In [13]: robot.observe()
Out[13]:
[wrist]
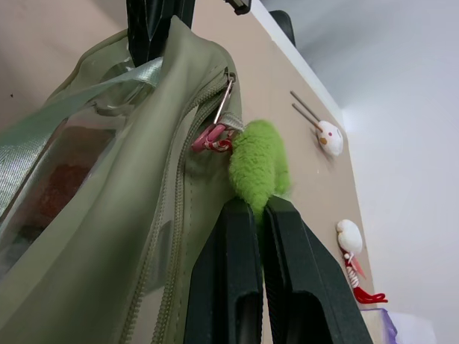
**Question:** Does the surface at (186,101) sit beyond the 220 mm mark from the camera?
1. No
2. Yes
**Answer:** 1.

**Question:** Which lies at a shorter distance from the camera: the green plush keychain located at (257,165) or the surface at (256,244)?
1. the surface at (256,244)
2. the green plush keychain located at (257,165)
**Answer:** 1.

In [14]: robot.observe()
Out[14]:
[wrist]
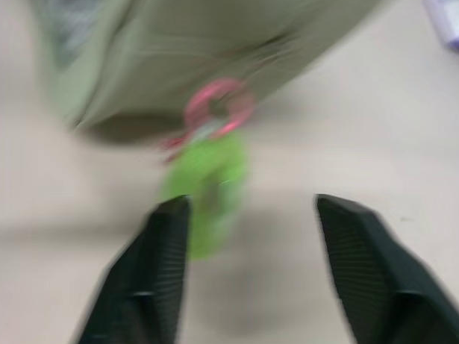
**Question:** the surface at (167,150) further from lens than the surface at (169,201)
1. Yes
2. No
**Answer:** 1.

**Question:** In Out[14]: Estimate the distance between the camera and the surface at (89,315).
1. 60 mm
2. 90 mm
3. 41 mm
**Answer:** 1.

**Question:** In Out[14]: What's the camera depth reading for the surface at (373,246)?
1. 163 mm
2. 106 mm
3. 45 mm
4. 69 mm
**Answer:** 4.

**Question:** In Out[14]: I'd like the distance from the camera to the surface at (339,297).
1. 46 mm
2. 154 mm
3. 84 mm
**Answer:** 3.

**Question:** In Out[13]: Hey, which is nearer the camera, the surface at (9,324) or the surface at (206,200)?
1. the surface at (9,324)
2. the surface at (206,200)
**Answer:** 1.

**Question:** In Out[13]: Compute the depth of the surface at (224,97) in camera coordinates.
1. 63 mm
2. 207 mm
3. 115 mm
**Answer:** 3.

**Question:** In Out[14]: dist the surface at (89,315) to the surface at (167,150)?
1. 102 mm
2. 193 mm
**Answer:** 1.

